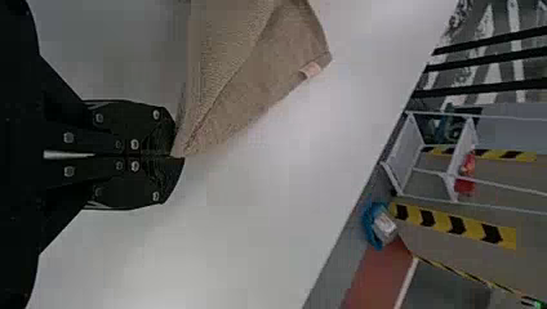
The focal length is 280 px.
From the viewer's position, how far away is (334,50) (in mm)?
436

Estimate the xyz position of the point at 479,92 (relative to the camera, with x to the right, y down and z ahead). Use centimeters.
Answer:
(139.6, -42.6, 192.3)

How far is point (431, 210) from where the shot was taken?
2026 millimetres

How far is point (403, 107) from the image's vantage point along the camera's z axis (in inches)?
23.30

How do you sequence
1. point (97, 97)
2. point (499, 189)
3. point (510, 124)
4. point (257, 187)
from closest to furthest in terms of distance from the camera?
point (97, 97) → point (257, 187) → point (499, 189) → point (510, 124)

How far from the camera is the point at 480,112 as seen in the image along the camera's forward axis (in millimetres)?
2442

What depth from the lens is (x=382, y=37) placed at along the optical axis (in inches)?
20.51

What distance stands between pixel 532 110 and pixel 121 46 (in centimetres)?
292.2

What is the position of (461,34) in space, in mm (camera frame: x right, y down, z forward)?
(1983, -1292, 2998)

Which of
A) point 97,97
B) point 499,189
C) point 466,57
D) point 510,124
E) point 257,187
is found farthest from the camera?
point 466,57

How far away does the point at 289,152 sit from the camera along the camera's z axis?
388 mm

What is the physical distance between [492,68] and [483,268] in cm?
313.4

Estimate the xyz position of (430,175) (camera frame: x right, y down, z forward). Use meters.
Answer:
(1.199, 0.177, 2.190)

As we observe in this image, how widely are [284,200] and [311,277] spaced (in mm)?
145

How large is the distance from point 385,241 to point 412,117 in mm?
1001

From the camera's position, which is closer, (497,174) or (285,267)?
(285,267)

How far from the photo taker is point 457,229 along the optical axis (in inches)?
73.76

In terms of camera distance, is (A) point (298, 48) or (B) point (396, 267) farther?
(B) point (396, 267)

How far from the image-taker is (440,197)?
203.6 centimetres

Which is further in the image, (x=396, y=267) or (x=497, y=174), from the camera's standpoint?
(x=396, y=267)

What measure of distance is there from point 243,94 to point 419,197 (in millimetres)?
2128

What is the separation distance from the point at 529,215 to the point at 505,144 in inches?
25.24

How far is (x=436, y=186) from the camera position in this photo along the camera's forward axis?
6.909 ft
